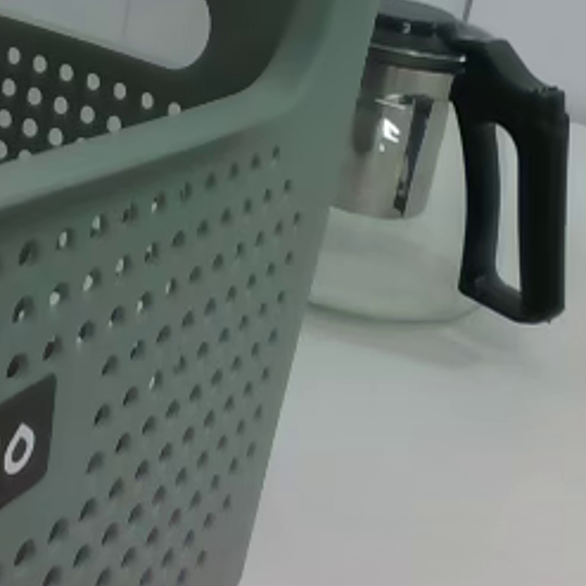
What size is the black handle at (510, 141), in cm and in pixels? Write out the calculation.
True size ≈ 10.6 cm
Edges: (510, 46), (510, 316)
Apparent size = 316 - 46 = 270 px
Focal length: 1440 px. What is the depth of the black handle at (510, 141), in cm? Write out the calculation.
Depth = focal length × true size / apparent size = 1440 × 10.6 / 270 = 56.5 cm
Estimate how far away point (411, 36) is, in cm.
57.0
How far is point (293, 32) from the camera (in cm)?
30.0
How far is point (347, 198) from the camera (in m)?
0.595
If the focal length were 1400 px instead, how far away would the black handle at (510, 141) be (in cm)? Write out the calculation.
Depth = focal length × true size / apparent size = 1400 × 10.6 / 270 = 55.0 cm
